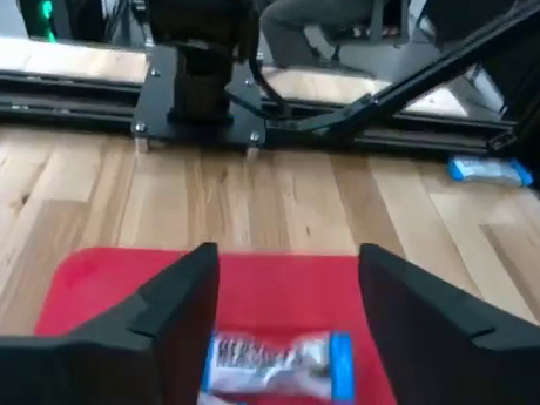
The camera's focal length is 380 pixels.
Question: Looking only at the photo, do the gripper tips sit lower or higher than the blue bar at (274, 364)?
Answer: Higher.

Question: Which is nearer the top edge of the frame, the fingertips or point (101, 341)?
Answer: The fingertips.

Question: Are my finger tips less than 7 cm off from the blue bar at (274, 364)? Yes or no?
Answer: No.

